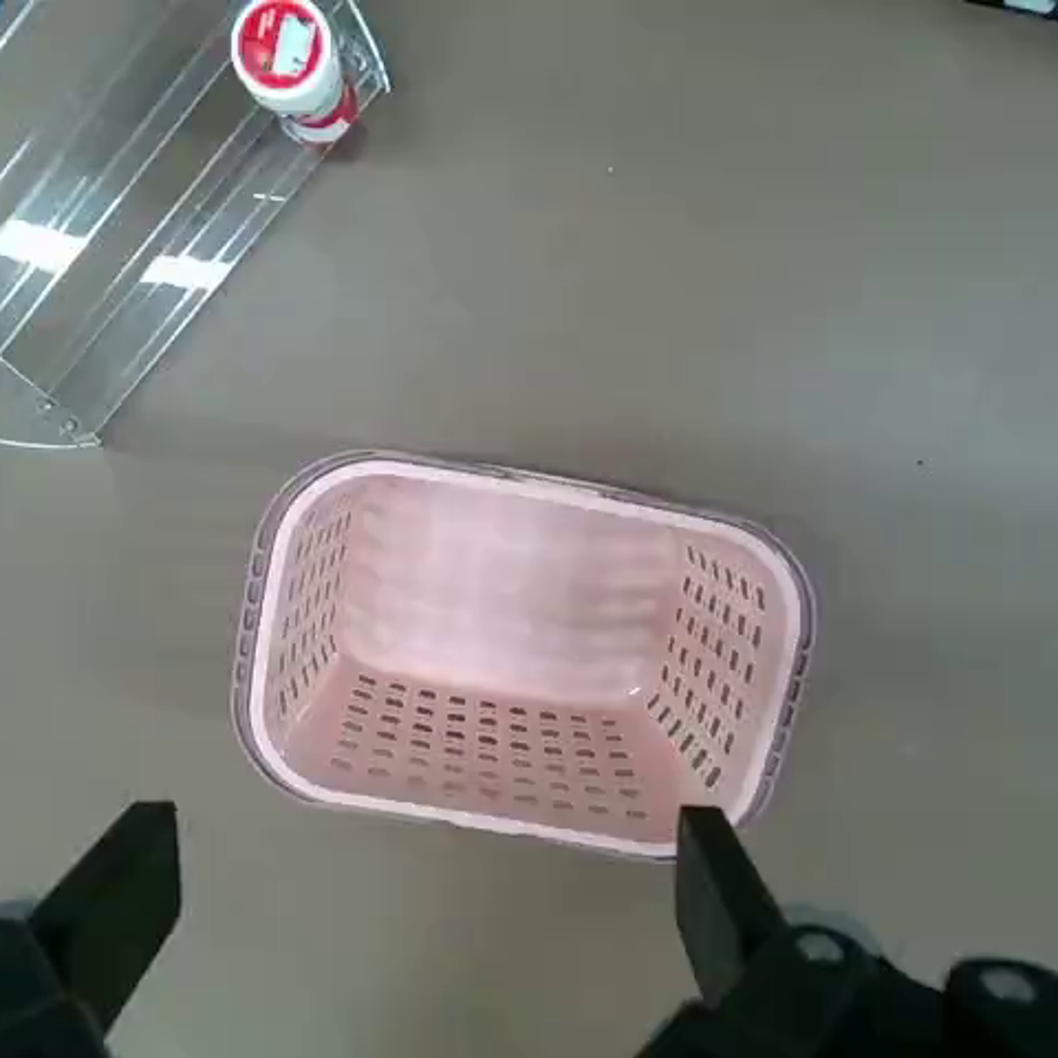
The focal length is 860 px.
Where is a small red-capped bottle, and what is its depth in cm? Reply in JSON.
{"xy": [285, 51], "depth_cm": 44.6}
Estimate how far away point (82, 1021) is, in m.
0.08
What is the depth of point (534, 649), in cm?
62.7
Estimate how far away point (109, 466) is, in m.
0.60
